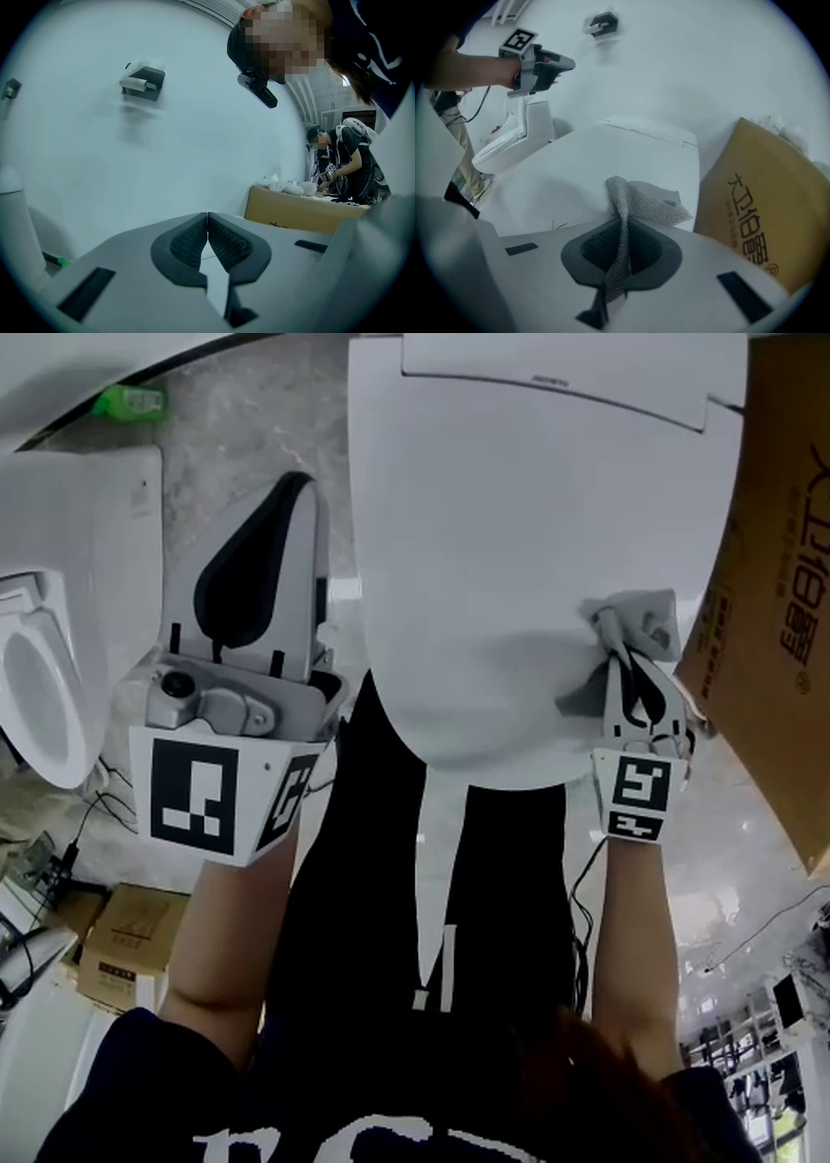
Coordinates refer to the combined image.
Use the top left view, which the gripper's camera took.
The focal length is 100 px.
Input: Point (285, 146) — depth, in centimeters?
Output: 105.6 centimeters
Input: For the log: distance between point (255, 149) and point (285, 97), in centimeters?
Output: 135.3 centimeters
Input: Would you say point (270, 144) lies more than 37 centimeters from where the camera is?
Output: yes
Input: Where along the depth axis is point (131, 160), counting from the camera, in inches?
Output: 14.2 inches
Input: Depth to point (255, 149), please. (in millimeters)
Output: 735 millimeters
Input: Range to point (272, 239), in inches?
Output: 2.1 inches
